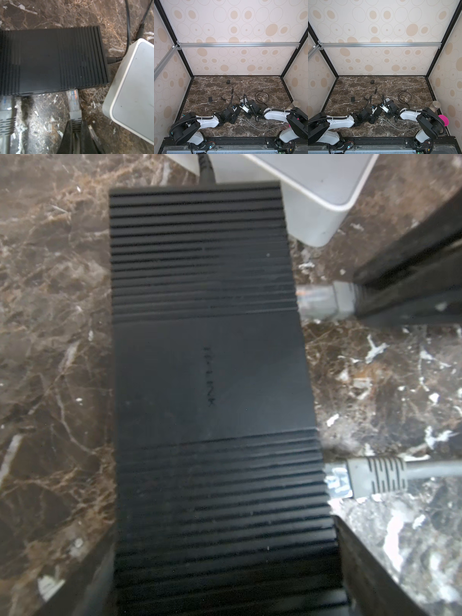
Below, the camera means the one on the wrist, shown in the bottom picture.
distance gripper fingertips→the black ribbed switch seen at (209, 377), in cm? -> 5.4
